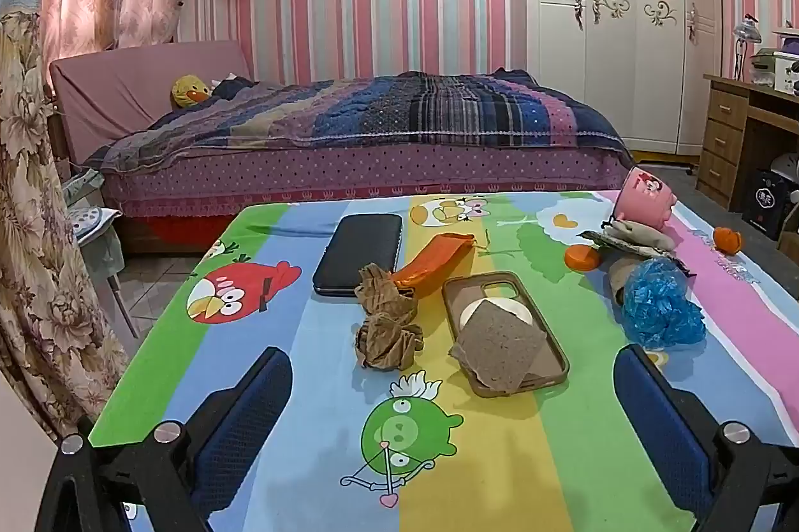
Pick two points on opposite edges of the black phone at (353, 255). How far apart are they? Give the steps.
Actual span ~ 8.2 cm
Endpoints: (323, 255), (397, 255)
Span in the image = 397 - 323 = 74 px
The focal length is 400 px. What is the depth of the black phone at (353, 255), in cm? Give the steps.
Depth = focal length * actual span / span in the image = 400 * 8.2 / 74 = 44.3 cm
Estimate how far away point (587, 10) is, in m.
2.15
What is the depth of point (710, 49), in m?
2.21
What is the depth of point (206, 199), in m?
1.22
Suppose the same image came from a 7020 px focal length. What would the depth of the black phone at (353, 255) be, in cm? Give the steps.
Depth = focal length * actual span / span in the image = 7020 * 8.2 / 74 = 777.9 cm
